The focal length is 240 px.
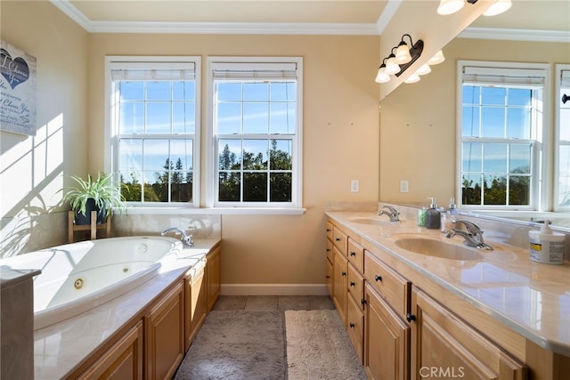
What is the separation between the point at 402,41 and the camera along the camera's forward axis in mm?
1853

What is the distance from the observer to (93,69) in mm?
2424

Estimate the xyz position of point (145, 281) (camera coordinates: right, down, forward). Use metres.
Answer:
(-0.73, 0.48, 1.26)

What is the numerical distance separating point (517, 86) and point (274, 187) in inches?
74.4

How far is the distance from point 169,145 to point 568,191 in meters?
2.81

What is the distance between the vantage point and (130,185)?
8.19 ft

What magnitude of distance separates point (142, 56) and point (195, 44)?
0.54m

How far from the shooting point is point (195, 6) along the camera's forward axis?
2131mm

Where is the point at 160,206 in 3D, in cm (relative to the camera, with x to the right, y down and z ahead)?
(-129, 18, 250)

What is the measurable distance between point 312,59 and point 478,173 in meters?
1.83

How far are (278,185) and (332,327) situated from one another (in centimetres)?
136

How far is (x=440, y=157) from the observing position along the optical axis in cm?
157

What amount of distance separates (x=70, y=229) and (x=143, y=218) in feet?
1.80

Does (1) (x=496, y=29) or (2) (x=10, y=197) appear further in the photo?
(2) (x=10, y=197)

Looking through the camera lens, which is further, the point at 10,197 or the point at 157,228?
the point at 157,228

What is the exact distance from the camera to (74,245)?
1.89 metres

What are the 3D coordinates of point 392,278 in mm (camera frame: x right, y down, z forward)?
(461, 379, 1037)

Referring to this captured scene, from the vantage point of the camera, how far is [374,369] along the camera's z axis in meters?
1.21

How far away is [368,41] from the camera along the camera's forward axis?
7.95ft

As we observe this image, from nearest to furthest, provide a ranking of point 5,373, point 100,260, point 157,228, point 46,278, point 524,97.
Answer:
point 5,373 < point 524,97 < point 46,278 < point 100,260 < point 157,228

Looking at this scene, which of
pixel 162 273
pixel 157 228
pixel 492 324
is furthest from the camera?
pixel 157 228

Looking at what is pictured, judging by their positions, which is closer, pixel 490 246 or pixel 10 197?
pixel 490 246

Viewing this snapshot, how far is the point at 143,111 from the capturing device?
2506mm
